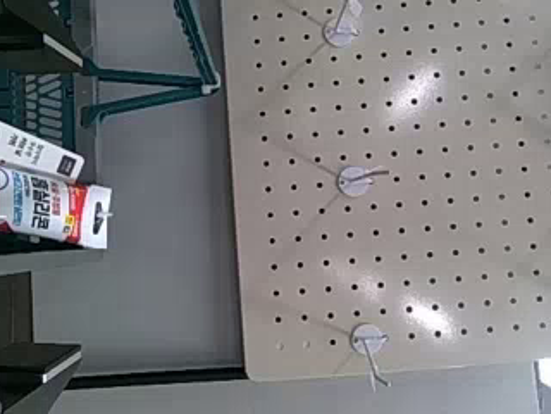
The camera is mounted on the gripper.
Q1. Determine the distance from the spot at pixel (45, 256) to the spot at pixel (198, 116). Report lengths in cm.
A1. 26.3 cm.

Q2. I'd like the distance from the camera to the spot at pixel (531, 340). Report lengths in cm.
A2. 41.3 cm.

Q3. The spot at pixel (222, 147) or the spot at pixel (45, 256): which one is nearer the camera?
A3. The spot at pixel (45, 256).

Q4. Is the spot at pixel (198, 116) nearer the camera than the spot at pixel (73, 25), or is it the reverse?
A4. The spot at pixel (73, 25).

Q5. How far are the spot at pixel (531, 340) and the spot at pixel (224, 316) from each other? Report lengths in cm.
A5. 34.2 cm.

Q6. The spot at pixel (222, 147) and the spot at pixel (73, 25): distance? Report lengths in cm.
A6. 19.5 cm.

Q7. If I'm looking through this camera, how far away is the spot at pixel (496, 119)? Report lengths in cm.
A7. 42.8 cm.

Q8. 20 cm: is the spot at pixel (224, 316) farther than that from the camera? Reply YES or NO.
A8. YES.

